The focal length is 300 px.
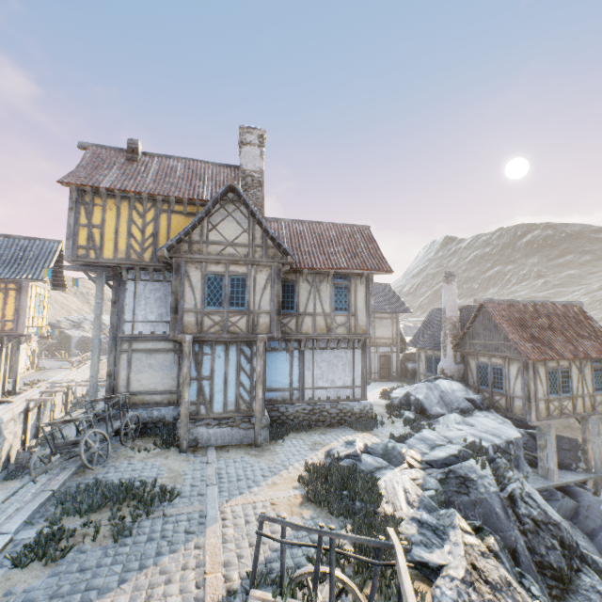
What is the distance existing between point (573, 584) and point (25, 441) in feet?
83.9

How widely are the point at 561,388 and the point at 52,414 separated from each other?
108ft

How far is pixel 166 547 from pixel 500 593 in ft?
19.9

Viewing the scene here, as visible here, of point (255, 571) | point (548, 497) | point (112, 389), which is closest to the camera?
point (255, 571)

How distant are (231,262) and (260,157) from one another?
7222 mm

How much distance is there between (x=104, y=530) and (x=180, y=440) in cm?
406

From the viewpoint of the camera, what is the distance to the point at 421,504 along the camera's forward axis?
7.31m

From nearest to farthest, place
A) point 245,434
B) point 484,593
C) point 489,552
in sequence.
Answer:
point 484,593, point 489,552, point 245,434

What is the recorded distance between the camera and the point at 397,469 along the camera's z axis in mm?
9047

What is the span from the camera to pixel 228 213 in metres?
11.9

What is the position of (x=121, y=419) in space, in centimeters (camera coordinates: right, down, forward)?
(-650, 428, 1091)

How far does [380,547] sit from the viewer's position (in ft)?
12.7

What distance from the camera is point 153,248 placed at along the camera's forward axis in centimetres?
1275

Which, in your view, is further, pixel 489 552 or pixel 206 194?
pixel 206 194

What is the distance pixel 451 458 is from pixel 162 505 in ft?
28.5

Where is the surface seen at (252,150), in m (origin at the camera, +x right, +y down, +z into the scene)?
(-2.52, -7.85, 15.66)

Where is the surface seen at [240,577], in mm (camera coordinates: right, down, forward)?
(-1070, 4869, 5309)

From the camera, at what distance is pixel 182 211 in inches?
520

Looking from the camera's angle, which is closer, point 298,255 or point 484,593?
point 484,593

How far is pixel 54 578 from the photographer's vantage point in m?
5.23

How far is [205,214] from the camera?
1146 centimetres

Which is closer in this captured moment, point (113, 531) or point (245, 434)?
point (113, 531)

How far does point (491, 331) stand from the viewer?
1639cm
